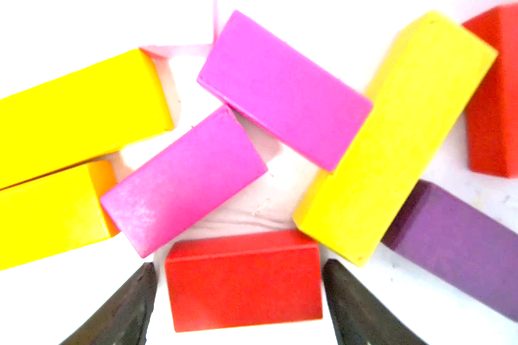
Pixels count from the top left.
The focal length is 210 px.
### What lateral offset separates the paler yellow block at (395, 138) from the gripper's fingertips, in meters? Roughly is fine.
0.06 right

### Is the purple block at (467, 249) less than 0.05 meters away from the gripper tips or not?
No.

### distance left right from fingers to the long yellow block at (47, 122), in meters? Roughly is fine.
0.07 left

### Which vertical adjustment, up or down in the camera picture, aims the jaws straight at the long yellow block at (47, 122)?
up

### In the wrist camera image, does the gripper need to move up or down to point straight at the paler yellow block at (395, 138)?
up

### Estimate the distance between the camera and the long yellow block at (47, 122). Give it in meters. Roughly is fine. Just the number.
0.08

